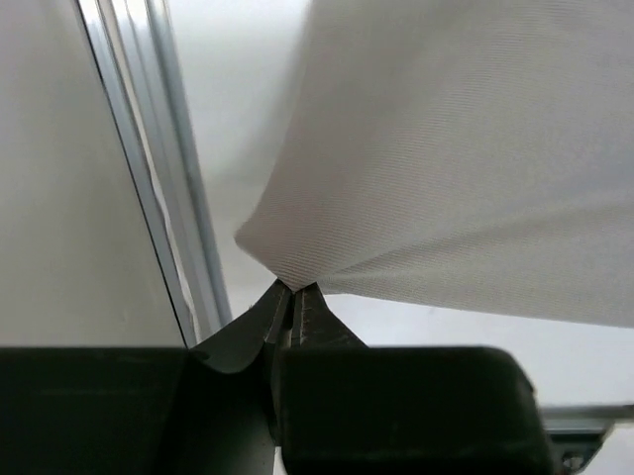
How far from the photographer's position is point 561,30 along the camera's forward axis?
0.170 m

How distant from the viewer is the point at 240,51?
19.4 centimetres

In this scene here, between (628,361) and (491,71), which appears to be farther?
(628,361)

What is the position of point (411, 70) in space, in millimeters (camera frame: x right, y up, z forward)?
(47, 78, 177)

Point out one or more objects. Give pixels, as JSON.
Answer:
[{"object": "fabric", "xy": [456, 178]}]

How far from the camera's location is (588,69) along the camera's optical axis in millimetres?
176

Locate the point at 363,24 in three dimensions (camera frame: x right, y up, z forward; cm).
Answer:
(2.5, 9.9, 17.6)

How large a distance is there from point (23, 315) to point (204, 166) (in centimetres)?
11.9

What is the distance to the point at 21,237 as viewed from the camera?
0.182 meters

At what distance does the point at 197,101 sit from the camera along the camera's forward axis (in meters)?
0.208

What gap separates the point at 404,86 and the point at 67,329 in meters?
0.218

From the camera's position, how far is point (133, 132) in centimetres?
22.3

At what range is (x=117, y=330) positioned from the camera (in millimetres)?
263

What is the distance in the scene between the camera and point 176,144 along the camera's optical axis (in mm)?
224

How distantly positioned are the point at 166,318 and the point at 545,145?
0.298 meters

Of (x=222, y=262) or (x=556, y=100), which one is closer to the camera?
(x=556, y=100)

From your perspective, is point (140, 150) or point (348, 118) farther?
point (140, 150)

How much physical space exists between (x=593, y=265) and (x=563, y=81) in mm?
115
